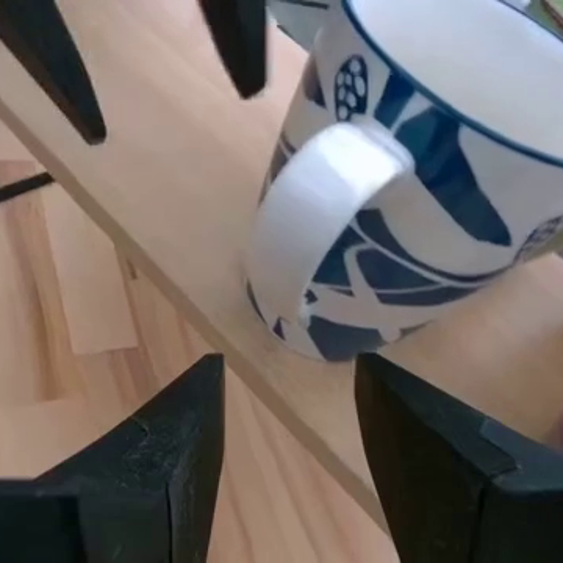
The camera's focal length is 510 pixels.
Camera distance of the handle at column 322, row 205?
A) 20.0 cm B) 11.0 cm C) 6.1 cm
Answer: B)
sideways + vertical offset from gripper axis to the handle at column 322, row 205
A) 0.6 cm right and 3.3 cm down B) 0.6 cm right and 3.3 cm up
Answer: B)
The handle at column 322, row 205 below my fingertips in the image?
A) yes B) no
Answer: B)
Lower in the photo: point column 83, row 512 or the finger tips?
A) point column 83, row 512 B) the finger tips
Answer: A)
